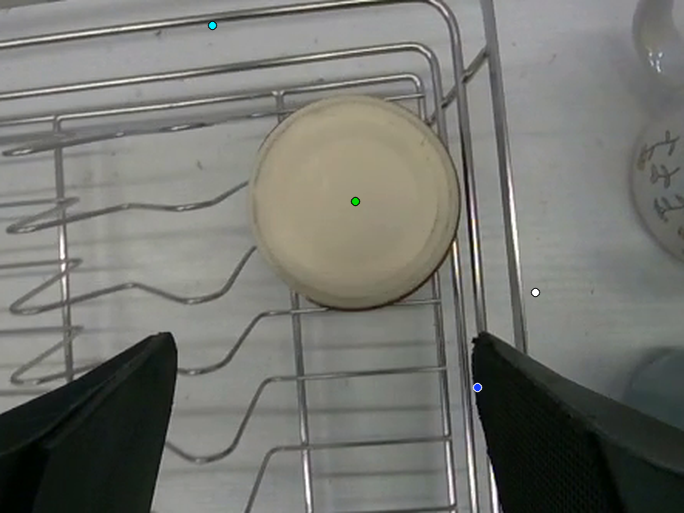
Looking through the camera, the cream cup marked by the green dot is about 7.1 in away.
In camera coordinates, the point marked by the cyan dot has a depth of 12.1 in.
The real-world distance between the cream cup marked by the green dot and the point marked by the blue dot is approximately 2.6 in.
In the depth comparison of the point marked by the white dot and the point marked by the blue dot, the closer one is the point marked by the blue dot.
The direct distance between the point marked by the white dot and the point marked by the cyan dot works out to 8.1 in.
